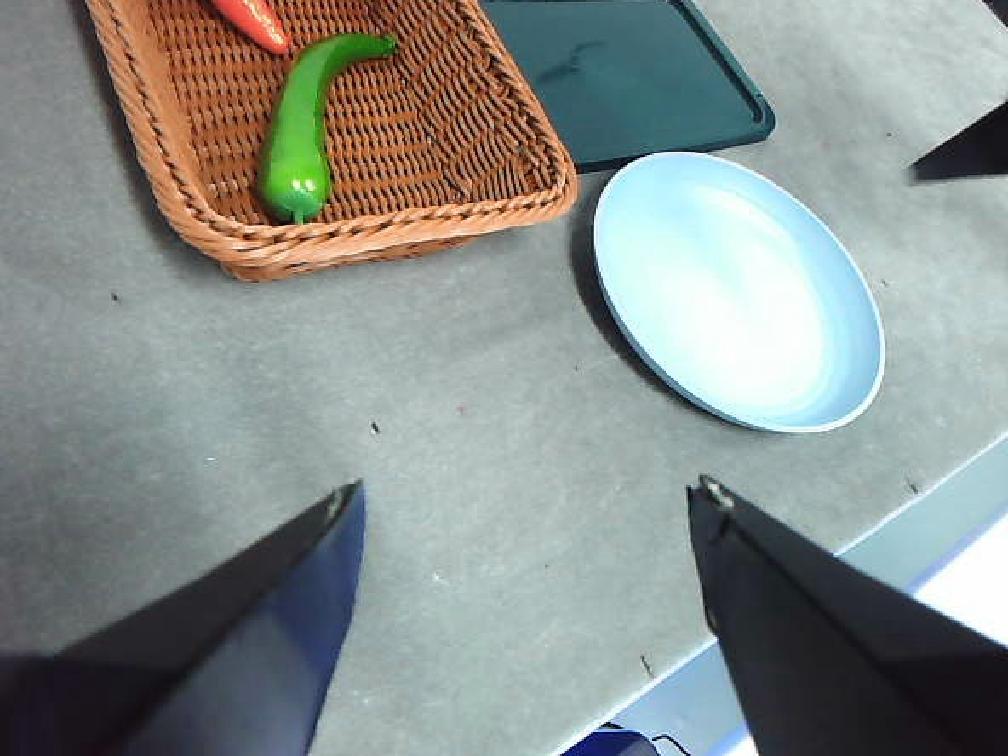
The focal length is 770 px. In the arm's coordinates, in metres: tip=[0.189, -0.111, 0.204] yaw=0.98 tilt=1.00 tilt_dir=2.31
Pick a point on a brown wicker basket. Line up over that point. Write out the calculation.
Brown wicker basket: pixel (446, 152)
Going straight down, the gripper lands at: (343, 710)
Offset right in the picture ≈ 0.014 m
Offset up in the picture ≈ 0.280 m
Picture right, in the arm's axes = (cos(yaw), sin(yaw)) = (cos(0.98), sin(0.98)) = (0.557, 0.830)
Picture up, in the arm's axes = (-sin(yaw), cos(yaw)) = (-0.830, 0.557)
Move = offset right · picture right + offset up · picture up = 0.014 · (0.557, 0.830) + 0.280 · (-0.830, 0.557) = (-0.225, 0.168) m
New position = tip + move = (0.189, -0.111) + (-0.225, 0.168) = (-0.036, 0.057) m
Distance to move = √((-0.225)² + 0.168²) = 0.281 m
Lined up already (within 0.02 m)? 0.281 ≥ 0.02, so no
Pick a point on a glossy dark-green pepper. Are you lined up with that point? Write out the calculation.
Glossy dark-green pepper: pixel (297, 177)
Going straight down, the gripper lands at: (343, 710)
Offset right in the picture ≈ -0.057 m
Offset up in the picture ≈ 0.204 m
Picture right, in the arm's axes = (cos(yaw), sin(yaw)) = (cos(0.98), sin(0.98)) = (0.557, 0.830)
Picture up, in the arm's axes = (-sin(yaw), cos(yaw)) = (-0.830, 0.557)
Move = offset right · picture right + offset up · picture up = -0.057 · (0.557, 0.830) + 0.204 · (-0.830, 0.557) = (-0.201, 0.066) m
New position = tip + move = (0.189, -0.111) + (-0.201, 0.066) = (-0.012, -0.045) m
Distance to move = √((-0.201)² + 0.066²) = 0.212 m
Lined up (within 0.02 m)? 0.212 ≥ 0.02, so no
